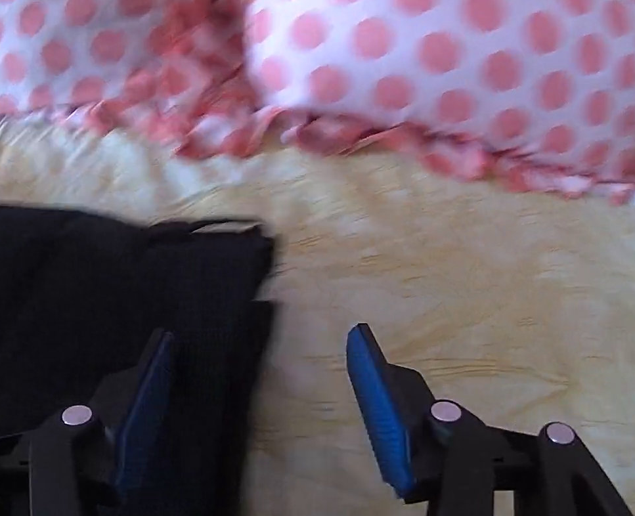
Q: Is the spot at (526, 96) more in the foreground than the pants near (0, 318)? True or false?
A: false
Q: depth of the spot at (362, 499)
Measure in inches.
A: 5.0
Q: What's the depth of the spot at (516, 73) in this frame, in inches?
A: 8.8
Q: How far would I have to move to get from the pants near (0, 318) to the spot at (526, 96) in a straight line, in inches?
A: 12.5
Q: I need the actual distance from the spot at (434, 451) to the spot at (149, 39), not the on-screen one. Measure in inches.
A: 11.8
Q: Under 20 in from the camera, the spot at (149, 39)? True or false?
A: true
